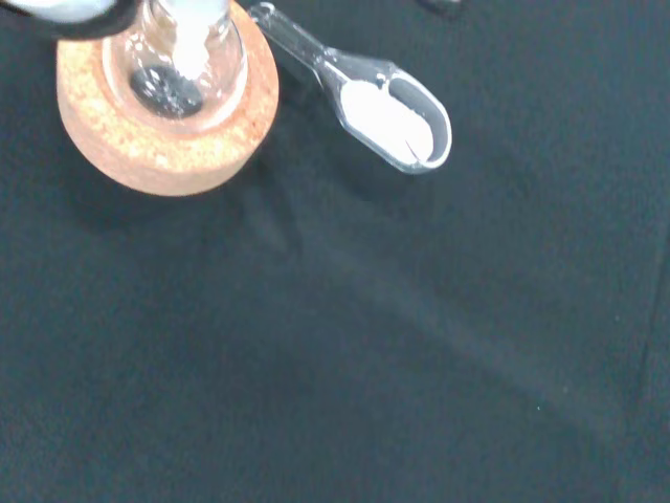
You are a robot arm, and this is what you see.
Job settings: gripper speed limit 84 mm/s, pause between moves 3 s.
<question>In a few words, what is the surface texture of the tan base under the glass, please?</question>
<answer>Speckled and grainy</answer>
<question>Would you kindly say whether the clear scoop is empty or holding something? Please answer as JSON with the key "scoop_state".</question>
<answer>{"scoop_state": "holding something"}</answer>
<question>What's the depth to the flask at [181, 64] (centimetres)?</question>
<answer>21.9</answer>
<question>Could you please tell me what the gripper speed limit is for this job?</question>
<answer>84 mm/s</answer>
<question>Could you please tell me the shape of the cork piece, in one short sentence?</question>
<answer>The cork piece is a round ring.</answer>
